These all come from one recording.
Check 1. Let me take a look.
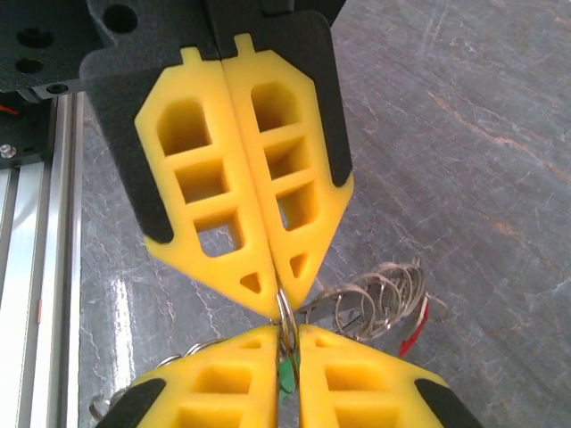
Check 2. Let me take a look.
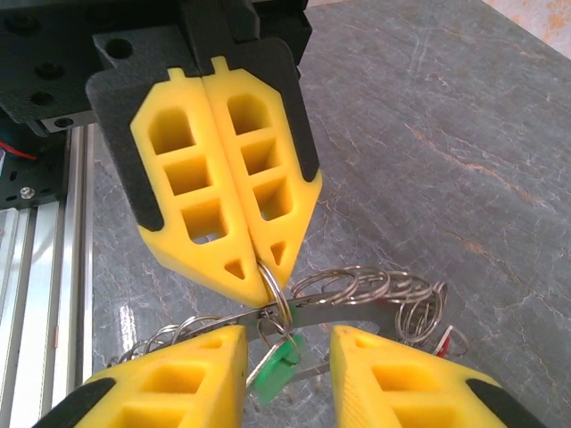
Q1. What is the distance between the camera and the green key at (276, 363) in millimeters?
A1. 111 mm

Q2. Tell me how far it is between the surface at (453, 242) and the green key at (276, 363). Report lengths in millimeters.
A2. 286 mm

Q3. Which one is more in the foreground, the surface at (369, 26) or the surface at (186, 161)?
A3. The surface at (186, 161)

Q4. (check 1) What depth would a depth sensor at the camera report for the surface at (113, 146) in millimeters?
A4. 69 mm

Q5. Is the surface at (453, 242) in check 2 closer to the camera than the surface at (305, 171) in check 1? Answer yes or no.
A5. No

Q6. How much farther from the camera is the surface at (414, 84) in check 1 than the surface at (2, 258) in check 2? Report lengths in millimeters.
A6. 75 mm

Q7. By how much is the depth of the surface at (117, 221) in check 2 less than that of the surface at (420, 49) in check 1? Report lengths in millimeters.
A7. 90 mm

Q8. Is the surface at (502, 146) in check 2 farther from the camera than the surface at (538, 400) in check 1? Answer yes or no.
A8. Yes

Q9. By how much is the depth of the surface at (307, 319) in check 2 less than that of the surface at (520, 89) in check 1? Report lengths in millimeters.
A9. 298 mm

